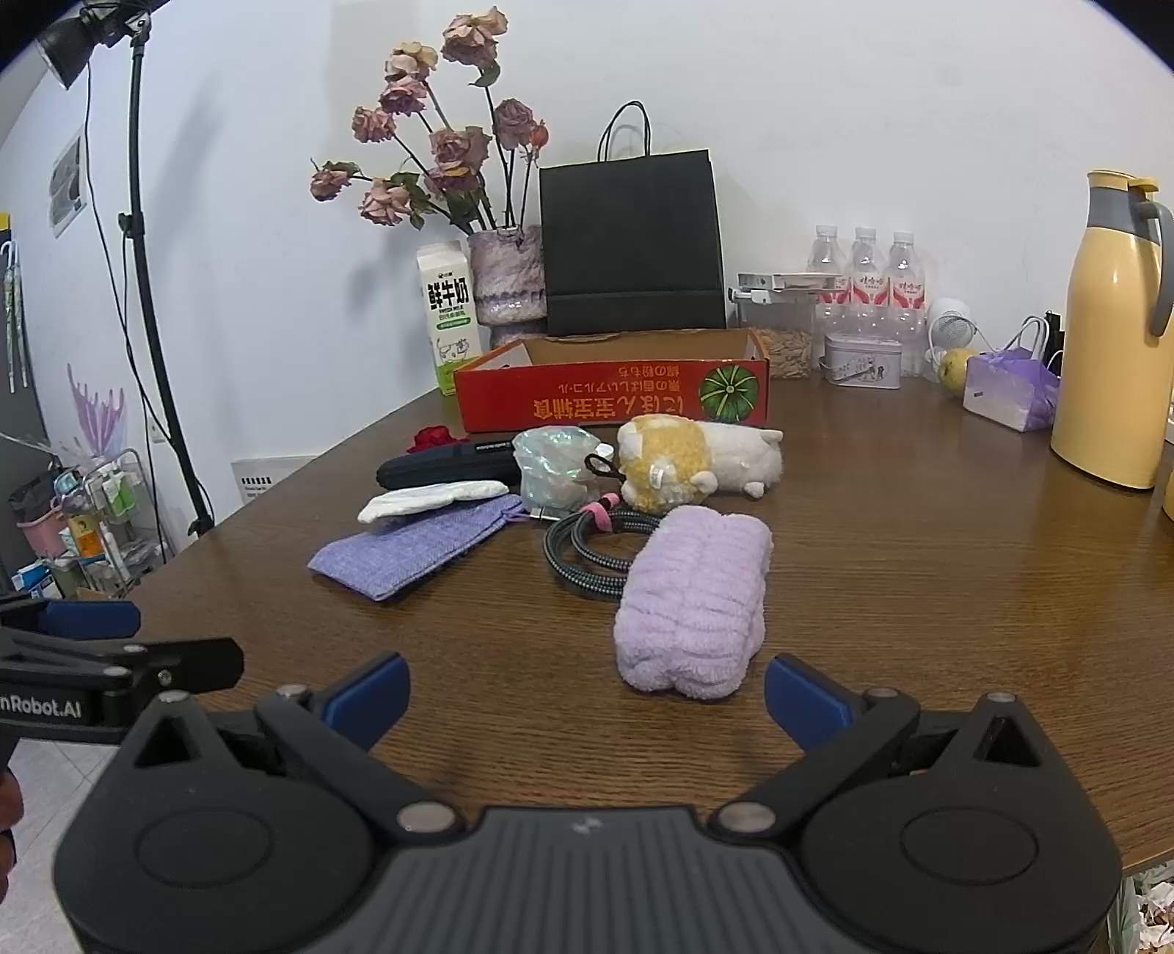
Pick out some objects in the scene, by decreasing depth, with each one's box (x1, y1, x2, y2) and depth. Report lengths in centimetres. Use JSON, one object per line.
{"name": "milk carton", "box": [418, 240, 489, 395], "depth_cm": 75.6}
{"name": "clear plastic bottle", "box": [807, 225, 849, 358], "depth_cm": 68.8}
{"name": "clear plastic bottle", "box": [845, 227, 894, 340], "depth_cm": 68.0}
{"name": "black paper bag", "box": [540, 150, 726, 336], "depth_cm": 67.2}
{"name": "clear plastic bottle", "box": [886, 232, 927, 376], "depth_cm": 64.6}
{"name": "red cardboard box", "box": [455, 329, 769, 433], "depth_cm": 49.8}
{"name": "purple bag", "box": [963, 347, 1060, 432], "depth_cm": 47.2}
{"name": "clear plastic bag", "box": [512, 426, 613, 516], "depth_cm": 35.8}
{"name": "coiled black cable", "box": [543, 508, 660, 602], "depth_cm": 32.1}
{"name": "purple cloth", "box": [308, 494, 523, 600], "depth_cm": 31.9}
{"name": "plush toy", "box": [618, 415, 783, 514], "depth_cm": 31.8}
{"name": "purple cloth", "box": [614, 506, 773, 699], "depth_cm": 20.6}

